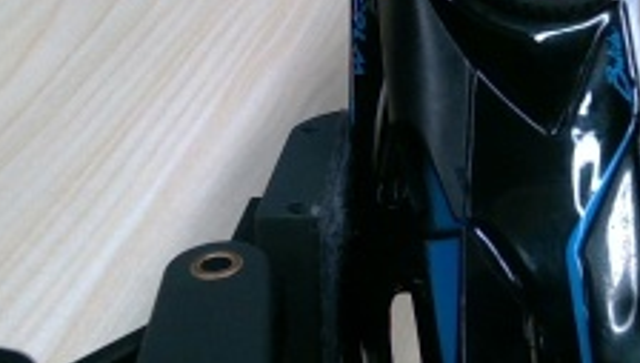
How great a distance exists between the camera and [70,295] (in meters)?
0.19

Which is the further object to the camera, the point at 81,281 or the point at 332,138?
the point at 81,281

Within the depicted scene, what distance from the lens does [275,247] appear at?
0.254 feet

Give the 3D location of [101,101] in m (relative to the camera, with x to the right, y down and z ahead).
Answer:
(-0.077, -0.029, 0.233)

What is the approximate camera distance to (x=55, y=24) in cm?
25.4

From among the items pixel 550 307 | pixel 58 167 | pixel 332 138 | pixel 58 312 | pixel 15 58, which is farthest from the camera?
pixel 15 58

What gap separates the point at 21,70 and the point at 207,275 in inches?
7.96

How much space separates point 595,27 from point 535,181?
0.066 feet

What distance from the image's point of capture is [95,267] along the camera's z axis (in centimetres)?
19.9

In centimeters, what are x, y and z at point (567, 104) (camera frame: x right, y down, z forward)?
(2.9, -0.9, 7.0)

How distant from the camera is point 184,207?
0.21m

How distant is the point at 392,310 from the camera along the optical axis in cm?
7.9

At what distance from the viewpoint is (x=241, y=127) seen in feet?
0.73

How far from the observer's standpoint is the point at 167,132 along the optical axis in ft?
0.74

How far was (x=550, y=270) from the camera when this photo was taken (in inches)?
2.64

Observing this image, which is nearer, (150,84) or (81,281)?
(81,281)

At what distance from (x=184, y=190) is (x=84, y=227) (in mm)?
31

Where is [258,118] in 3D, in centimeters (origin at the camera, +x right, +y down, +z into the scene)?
(-2.1, -2.3, 22.6)

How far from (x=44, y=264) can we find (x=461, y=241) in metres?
0.16

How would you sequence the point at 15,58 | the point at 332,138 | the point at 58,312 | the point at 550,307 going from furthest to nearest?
the point at 15,58 > the point at 58,312 > the point at 332,138 > the point at 550,307

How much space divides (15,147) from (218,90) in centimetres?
6.9

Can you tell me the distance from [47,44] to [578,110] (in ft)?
0.75
